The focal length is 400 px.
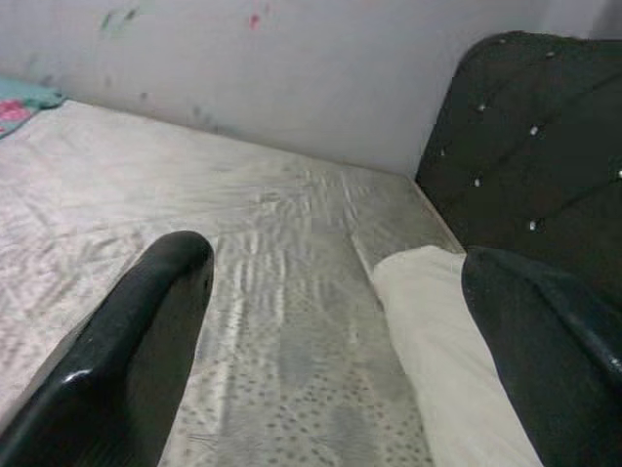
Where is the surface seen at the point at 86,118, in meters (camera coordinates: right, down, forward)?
(-0.694, -0.355, 1.231)

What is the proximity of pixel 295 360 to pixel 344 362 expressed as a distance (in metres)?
0.081

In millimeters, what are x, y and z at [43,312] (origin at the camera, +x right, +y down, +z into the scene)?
(-378, 111, 564)

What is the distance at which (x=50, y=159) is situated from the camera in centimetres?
95.3

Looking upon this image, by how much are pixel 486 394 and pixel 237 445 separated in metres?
0.299

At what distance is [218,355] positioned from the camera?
0.576m

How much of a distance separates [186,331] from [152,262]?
0.64 inches

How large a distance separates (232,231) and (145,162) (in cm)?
38.0

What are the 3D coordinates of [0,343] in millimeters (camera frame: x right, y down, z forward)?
(-392, 139, 507)

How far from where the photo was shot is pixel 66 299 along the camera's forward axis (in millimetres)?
594

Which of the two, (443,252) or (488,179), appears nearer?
(443,252)

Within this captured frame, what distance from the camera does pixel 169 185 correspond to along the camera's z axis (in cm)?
99.2

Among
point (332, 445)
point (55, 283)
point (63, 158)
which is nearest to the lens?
point (332, 445)

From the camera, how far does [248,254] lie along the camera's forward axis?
0.816 metres

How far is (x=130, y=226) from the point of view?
0.797 metres

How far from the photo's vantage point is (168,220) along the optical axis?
0.853 metres

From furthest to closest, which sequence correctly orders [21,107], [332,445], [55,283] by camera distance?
[21,107], [55,283], [332,445]

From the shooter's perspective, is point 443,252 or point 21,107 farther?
point 21,107

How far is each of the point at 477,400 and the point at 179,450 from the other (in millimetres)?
348

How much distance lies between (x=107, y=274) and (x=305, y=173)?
0.752 m

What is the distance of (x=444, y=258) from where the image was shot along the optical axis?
29.19 inches

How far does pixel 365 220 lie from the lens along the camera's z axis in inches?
43.61
